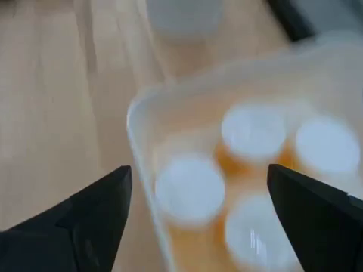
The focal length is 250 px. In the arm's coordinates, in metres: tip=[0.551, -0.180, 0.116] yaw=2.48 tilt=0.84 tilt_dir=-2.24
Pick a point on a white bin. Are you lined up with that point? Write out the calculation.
White bin: pixel (138, 129)
Spot straight below the gripper: (197, 201)
Gap right in the image ≈ -0.051 m
Gap up in the image ≈ 0.085 m
Image right, in the arm's axes = (cos(yaw), sin(yaw)) = (cos(2.48), sin(2.48)) = (-0.789, 0.614)
Image up, in the arm's axes = (-sin(yaw), cos(yaw)) = (-0.614, -0.789)
Move = gap right × image right + gap up × image up = -0.051 × (-0.789, 0.614) + 0.085 × (-0.614, -0.789) = (-0.012, -0.098) m
Goal = tip + move = (0.551, -0.180) + (-0.012, -0.098) = (0.539, -0.278) m
Distance to move = √((-0.012)² + (-0.098)²) = 0.099 m
Lined up (within 0.02 m)? 0.099 ≥ 0.02, so no
